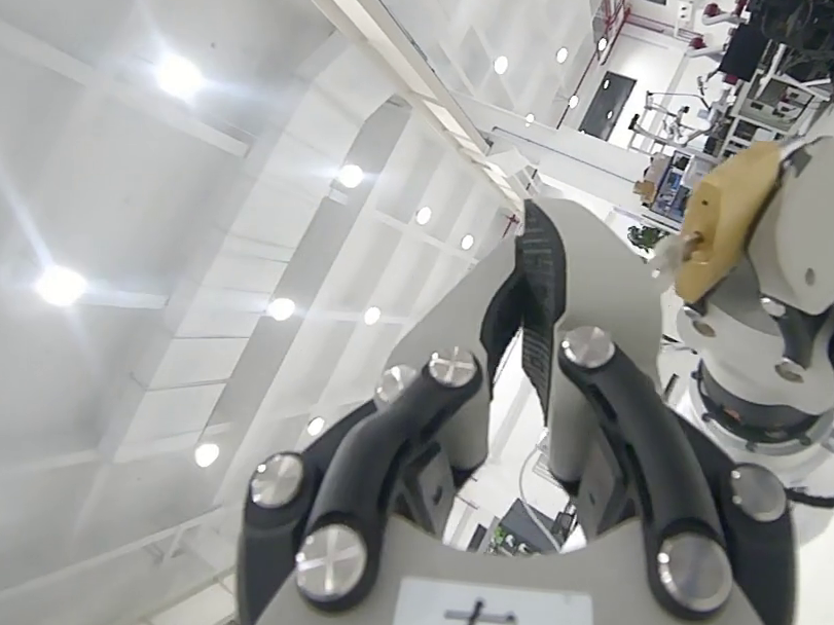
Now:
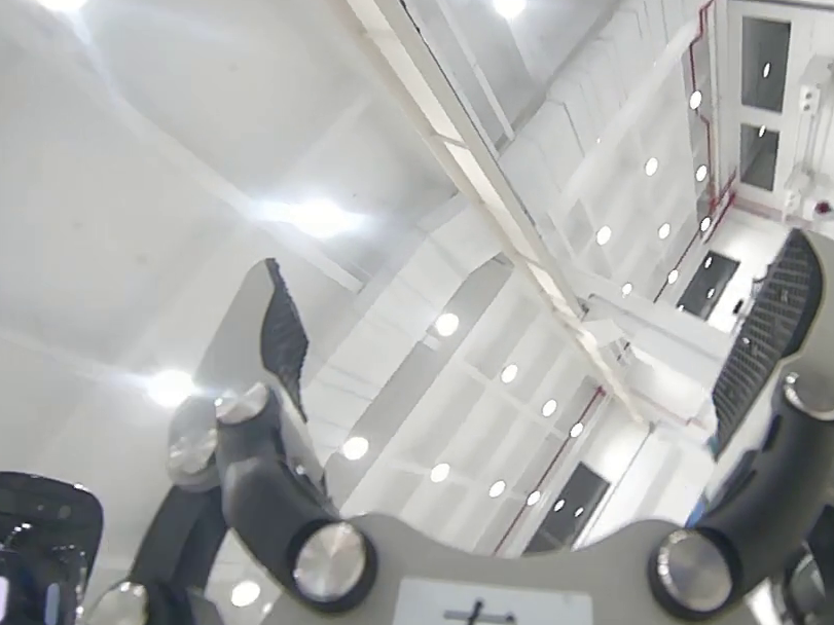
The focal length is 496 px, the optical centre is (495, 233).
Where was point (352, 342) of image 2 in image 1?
[249, 210]
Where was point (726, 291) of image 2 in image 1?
[624, 110]
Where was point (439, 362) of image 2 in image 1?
[351, 214]
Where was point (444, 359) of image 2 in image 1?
[355, 211]
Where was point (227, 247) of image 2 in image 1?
[76, 122]
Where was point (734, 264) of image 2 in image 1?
[631, 83]
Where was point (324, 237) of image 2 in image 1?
[187, 98]
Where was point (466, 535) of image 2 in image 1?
hidden
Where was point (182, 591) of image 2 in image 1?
on the gripper
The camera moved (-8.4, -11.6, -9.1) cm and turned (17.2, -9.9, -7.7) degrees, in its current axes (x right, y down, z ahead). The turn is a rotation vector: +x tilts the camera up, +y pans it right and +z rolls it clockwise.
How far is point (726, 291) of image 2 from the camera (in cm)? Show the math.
Same point in image 1: (624, 110)
Lens distortion: small
Corrected for the turn = (624, 110) rotated by (-17.2, 9.9, 7.7) degrees = (723, 283)
Parallax in y = 283 - 291 = -8 px, too small to triangulate
Estimated depth ≈ 685.9 cm
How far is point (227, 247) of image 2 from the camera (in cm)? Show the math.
Same point in image 1: (76, 122)
Lens distortion: too large to triangulate
Estimated depth ≈ 318.9 cm
